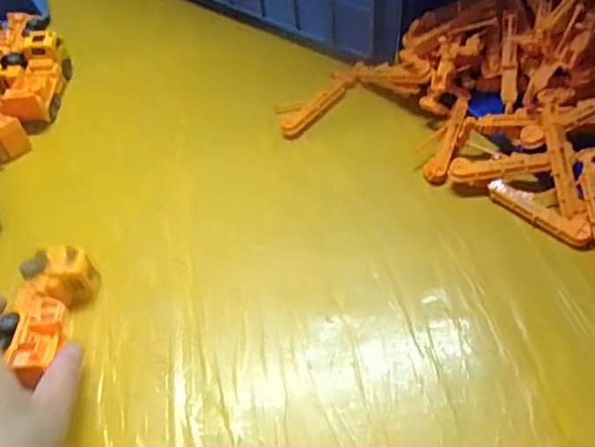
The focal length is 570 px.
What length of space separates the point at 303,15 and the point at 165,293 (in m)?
0.327

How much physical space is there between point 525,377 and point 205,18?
52.9 centimetres

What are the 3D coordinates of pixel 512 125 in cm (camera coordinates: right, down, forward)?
(17.9, -8.2, 47.5)

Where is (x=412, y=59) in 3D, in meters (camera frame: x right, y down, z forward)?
(0.103, -0.147, 0.512)

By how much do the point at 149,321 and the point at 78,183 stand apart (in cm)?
16.9

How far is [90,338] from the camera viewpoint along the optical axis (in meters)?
0.415

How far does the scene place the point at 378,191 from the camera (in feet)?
1.597

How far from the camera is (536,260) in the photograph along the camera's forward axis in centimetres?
43.2

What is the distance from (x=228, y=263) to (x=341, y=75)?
241mm

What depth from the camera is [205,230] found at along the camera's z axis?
469 millimetres

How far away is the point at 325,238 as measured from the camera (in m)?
0.459

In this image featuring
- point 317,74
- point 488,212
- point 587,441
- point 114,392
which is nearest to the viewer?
point 587,441

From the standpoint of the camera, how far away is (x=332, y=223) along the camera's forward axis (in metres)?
0.468

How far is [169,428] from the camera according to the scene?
371mm

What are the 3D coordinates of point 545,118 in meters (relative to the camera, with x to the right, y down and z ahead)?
(0.197, -0.084, 0.454)

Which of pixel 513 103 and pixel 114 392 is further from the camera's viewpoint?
pixel 513 103

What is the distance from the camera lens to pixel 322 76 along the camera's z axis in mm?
577

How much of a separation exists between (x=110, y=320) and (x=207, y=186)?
144 mm

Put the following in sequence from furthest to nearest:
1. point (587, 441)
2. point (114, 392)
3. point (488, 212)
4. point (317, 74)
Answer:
1. point (317, 74)
2. point (488, 212)
3. point (114, 392)
4. point (587, 441)

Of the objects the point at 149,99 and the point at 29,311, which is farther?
the point at 149,99

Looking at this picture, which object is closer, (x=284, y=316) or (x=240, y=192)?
(x=284, y=316)

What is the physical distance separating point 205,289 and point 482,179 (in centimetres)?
24.2

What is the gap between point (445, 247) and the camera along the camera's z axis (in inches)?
17.58
